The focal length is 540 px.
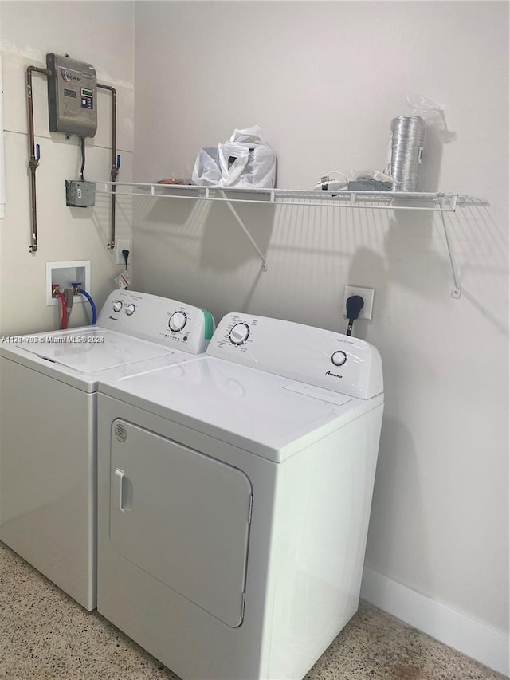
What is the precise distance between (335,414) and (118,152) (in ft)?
5.47

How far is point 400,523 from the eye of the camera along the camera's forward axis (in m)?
1.90

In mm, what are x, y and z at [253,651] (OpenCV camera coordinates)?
(-5, 810, 1397)

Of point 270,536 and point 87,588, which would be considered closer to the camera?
point 270,536

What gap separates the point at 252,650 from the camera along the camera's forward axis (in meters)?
1.40

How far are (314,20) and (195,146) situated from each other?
2.22 feet

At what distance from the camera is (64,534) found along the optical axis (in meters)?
1.87

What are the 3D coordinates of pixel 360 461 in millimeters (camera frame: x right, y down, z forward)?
(328, 376, 1668)

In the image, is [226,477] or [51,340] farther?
[51,340]

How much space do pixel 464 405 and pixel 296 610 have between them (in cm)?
81

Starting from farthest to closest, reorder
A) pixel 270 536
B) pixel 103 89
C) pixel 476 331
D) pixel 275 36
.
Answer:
pixel 103 89, pixel 275 36, pixel 476 331, pixel 270 536

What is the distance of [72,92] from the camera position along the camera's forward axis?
215 cm

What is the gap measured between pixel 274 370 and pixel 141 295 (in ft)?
2.59

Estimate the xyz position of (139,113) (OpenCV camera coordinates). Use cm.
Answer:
(-53, -104, 247)

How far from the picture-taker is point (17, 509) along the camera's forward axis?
2072 millimetres

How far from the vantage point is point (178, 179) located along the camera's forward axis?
2186 millimetres

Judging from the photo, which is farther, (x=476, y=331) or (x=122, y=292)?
(x=122, y=292)

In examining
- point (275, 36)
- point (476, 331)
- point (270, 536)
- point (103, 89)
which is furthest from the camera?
point (103, 89)

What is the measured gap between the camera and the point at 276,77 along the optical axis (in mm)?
1988

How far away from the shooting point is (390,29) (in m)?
1.71

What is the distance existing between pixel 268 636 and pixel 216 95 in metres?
1.93

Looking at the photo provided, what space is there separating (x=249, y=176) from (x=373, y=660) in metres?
1.68

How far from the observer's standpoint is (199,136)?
7.39 feet
